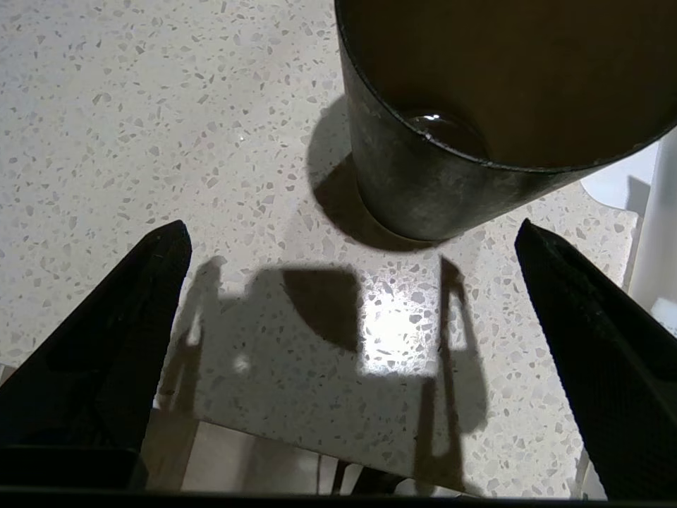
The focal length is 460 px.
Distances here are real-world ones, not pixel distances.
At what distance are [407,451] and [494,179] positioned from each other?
134mm

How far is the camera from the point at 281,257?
0.661 feet

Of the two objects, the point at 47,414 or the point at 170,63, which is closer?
the point at 47,414

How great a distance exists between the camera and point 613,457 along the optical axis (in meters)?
0.081

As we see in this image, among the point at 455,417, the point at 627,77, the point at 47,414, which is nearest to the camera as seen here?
the point at 47,414

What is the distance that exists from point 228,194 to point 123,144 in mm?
57

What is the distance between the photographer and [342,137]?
0.211 m

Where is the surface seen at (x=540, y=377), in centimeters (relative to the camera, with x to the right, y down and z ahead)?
(8.4, 5.1, 19.2)

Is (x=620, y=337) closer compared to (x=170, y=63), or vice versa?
(x=620, y=337)

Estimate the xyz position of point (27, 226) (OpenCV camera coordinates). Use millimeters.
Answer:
(-144, -13, 204)

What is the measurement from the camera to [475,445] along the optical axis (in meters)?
0.187

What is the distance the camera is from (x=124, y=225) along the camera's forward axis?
0.670 feet

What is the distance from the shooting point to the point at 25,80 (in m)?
0.217

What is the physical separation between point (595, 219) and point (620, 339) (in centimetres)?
14.0

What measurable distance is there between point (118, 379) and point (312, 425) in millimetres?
126

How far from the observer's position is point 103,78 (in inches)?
8.53

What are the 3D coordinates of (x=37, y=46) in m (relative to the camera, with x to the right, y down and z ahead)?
(-0.149, -0.103, 0.220)

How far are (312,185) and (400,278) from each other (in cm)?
5.7

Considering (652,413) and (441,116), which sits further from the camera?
(441,116)

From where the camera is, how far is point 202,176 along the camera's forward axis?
20.8 centimetres

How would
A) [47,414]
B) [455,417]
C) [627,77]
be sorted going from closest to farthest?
[47,414] → [627,77] → [455,417]

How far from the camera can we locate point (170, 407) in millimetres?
190

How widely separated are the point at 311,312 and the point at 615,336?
13.0cm
